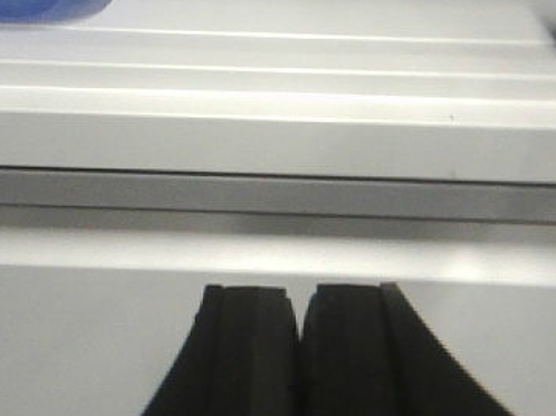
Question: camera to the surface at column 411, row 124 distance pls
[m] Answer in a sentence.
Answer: The estimated depth of the surface at column 411, row 124 from the camera is 0.283 meters.

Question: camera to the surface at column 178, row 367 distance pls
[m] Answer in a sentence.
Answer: The estimated depth of the surface at column 178, row 367 from the camera is 0.097 meters.

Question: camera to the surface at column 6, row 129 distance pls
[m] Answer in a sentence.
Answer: The estimated depth of the surface at column 6, row 129 from the camera is 0.292 meters.

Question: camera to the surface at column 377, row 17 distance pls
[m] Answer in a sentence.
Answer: The estimated depth of the surface at column 377, row 17 from the camera is 0.382 meters.

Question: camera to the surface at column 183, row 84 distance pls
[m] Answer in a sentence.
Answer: The estimated depth of the surface at column 183, row 84 from the camera is 0.304 meters.

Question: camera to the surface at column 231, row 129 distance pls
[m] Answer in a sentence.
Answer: The estimated depth of the surface at column 231, row 129 from the camera is 0.287 meters.

